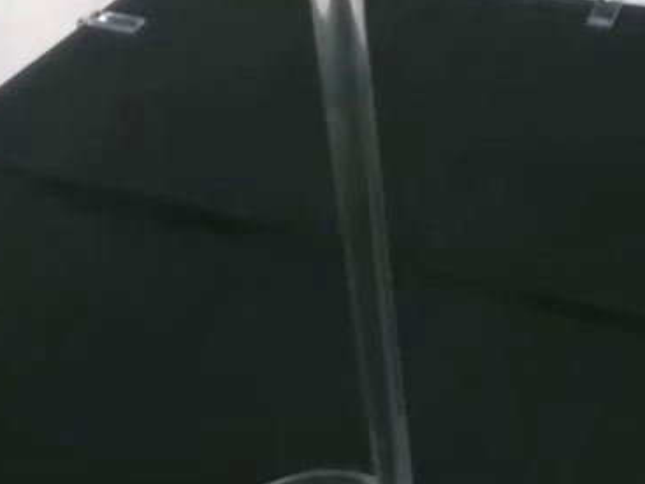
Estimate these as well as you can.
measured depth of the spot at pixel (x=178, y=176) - 0.606 m.
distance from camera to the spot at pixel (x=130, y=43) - 0.738 m.
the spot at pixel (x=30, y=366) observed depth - 0.489 m.
